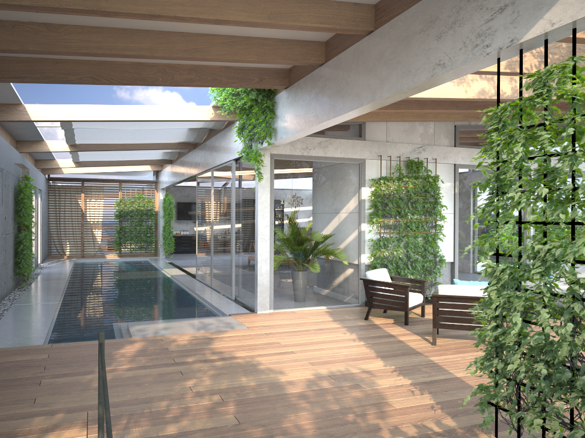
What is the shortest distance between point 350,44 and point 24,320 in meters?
6.24

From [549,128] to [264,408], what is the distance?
9.80 feet

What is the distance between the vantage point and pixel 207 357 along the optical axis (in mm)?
5693

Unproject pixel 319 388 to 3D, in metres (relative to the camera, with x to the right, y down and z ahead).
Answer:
(0.24, 1.57, 4.67)

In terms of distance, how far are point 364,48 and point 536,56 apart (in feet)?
7.34

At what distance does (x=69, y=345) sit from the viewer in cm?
619

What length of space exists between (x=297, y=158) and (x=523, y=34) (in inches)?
219

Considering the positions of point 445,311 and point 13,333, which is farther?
point 13,333

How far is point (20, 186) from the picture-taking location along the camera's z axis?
10806 millimetres

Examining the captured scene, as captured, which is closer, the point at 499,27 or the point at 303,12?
the point at 499,27

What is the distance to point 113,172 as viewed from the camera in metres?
20.2

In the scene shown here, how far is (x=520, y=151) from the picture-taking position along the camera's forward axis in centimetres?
321

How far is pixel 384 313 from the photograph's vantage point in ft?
27.4

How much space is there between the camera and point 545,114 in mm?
3188

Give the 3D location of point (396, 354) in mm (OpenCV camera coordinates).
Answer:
(1206, 1570, 5863)

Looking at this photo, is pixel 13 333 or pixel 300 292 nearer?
pixel 13 333

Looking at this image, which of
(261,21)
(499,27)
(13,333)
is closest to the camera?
(499,27)

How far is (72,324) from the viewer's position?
780 centimetres

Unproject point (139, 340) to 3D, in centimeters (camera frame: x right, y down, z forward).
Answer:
(-195, 155, 647)

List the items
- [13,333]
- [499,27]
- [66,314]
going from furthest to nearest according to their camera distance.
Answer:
[66,314] → [13,333] → [499,27]

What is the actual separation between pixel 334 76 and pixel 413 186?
4.10 meters

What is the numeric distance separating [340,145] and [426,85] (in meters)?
4.61

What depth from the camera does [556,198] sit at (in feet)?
9.85
